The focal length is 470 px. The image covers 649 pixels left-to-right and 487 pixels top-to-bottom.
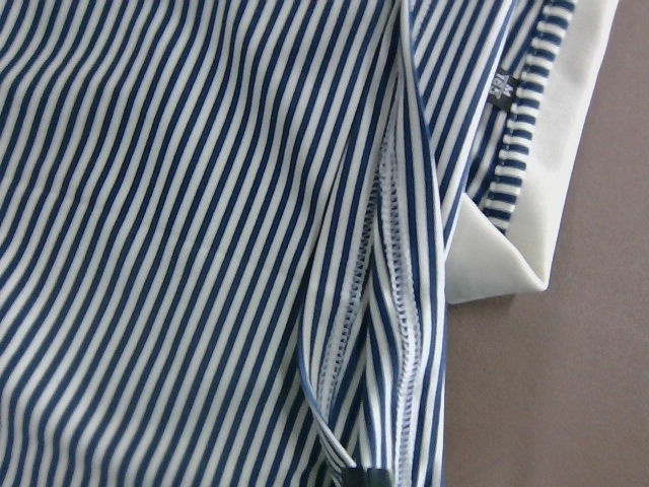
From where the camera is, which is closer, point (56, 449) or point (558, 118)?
point (56, 449)

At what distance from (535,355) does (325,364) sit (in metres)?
0.085

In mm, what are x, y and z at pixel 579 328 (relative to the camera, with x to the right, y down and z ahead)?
(101, 34, 186)

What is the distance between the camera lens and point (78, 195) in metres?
0.176

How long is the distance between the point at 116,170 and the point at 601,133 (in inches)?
7.65

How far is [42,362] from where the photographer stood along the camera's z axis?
0.555 ft

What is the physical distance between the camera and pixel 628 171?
192 millimetres

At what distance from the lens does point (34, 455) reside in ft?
0.552

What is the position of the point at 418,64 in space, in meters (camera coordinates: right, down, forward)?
(0.036, -0.068, 0.180)

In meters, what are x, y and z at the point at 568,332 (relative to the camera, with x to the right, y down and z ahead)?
(0.096, 0.036, 0.186)

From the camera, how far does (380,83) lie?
178mm

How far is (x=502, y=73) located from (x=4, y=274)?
205 millimetres

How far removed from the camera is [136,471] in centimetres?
16.6

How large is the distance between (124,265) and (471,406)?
14.3cm

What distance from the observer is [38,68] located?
0.589ft

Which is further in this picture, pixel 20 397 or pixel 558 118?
pixel 558 118

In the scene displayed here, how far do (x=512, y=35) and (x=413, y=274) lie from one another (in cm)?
10.8

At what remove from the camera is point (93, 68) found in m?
0.180

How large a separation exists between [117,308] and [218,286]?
3.8 centimetres

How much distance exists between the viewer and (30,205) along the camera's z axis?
176 millimetres
